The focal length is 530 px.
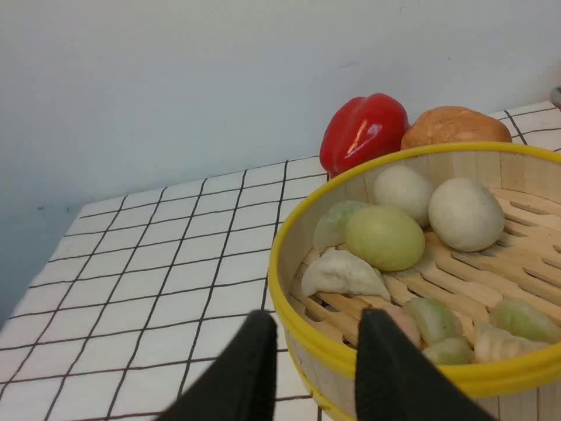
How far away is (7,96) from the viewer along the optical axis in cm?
56.3

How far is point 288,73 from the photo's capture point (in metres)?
0.535

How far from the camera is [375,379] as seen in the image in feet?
0.301

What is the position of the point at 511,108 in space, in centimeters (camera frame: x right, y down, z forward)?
(24.1, -10.7, 54.4)

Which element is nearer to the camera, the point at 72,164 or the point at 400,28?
the point at 400,28

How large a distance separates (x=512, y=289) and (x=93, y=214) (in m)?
0.443

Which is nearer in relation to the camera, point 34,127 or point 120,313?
point 120,313

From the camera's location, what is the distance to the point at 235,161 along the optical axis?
590 mm

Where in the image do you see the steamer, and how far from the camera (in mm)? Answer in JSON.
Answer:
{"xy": [544, 355], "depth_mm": 217}

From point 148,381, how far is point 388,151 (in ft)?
0.894

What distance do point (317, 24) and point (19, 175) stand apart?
0.371 meters

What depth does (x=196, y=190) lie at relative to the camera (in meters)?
0.575

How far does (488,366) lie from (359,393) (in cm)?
13.7

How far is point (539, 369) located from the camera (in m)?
0.216

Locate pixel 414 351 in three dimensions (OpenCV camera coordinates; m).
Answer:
(0.024, 0.025, 0.093)

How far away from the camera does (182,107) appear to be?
56.0 centimetres

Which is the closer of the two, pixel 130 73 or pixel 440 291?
pixel 440 291

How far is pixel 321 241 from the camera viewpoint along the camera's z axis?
0.378 meters
